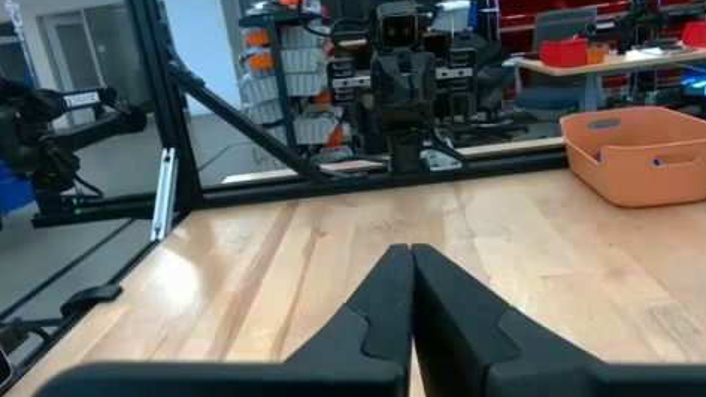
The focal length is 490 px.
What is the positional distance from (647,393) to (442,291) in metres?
0.046

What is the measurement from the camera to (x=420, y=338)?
9.0 cm

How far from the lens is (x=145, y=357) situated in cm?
42.3

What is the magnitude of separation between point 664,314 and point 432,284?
0.382 metres

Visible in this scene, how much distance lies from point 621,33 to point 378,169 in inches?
93.35

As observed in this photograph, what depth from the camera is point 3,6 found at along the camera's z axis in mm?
4378

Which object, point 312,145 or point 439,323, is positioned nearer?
point 439,323

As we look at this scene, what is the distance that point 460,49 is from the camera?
0.574 meters

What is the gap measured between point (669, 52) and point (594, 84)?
0.364 meters

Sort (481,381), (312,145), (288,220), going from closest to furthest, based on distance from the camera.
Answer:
(481,381) < (288,220) < (312,145)

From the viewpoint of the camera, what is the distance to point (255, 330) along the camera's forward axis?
0.439 metres

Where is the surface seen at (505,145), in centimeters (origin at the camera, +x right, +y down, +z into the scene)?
(26.6, -9.3, 83.4)

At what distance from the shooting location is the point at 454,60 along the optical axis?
1.895ft

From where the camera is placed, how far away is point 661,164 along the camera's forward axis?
526 mm

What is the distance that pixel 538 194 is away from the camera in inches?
25.28

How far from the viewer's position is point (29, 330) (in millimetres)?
458

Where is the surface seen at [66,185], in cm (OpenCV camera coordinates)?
(-48.0, -2.2, 81.2)

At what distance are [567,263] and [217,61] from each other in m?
5.026

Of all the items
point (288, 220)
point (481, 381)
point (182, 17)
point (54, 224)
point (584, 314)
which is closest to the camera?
point (481, 381)

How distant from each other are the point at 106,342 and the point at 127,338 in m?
0.020

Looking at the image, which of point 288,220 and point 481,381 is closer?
point 481,381

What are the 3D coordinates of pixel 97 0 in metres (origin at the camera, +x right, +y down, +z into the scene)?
(-2.446, -1.898, 4.567)

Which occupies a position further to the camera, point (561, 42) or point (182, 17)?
point (182, 17)
